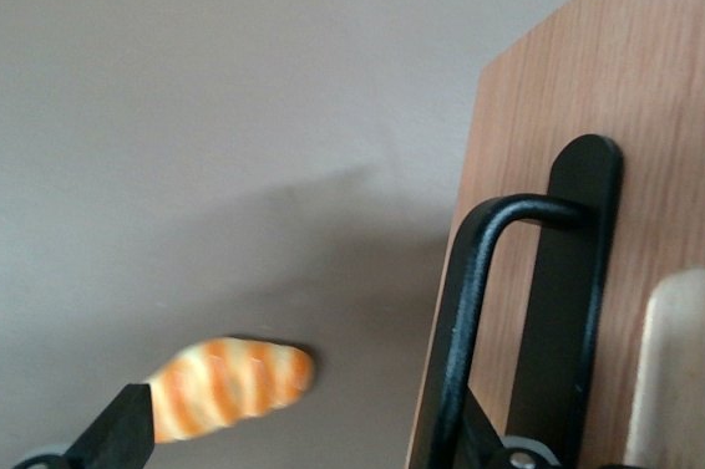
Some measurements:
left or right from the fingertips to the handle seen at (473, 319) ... Right
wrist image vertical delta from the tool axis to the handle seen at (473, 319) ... Up: 3.3 centimeters
